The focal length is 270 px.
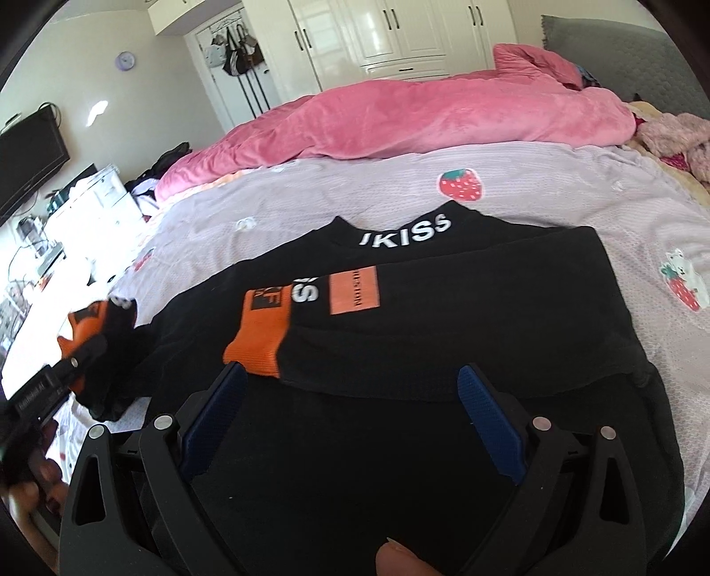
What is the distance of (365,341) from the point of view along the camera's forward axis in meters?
0.194

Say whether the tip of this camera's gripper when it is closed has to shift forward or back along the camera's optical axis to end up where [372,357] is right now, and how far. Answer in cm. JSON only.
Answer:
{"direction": "forward", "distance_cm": 5.2}

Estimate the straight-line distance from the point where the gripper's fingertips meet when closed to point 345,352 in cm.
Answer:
6.2

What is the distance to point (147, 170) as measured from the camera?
5.027 ft

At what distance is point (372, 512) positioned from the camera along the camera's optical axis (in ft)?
0.369

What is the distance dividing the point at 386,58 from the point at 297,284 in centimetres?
261.3

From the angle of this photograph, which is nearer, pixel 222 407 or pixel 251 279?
pixel 222 407

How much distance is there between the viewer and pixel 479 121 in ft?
1.122

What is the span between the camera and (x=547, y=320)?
0.159 m

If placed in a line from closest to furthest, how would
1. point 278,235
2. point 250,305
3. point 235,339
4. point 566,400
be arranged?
point 566,400 → point 235,339 → point 250,305 → point 278,235

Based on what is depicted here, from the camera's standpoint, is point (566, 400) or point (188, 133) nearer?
point (566, 400)

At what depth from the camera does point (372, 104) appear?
42.5 centimetres

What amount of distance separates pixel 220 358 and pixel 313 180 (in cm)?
33.4

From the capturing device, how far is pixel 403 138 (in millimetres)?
398

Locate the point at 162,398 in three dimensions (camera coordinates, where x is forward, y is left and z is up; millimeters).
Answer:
(182, 166, -94)

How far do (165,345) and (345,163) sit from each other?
0.411 meters

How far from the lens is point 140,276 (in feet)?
1.294

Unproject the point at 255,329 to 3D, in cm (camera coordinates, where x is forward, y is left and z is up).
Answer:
(22.4, 8.4, -3.3)

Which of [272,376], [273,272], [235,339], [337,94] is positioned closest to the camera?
[272,376]

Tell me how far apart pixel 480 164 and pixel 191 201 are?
2.060 feet

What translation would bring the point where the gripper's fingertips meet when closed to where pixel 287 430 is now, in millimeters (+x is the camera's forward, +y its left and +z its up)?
(31, 44, -56)

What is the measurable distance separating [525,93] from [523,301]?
43.5 cm

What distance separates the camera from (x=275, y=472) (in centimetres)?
14.0

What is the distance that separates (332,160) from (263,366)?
419mm

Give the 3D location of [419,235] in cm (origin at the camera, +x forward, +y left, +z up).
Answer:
(25.9, -6.5, 5.6)

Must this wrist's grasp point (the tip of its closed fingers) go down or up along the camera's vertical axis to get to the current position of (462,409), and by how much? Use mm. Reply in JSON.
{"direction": "down", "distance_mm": 33}

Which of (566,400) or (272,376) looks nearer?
(566,400)
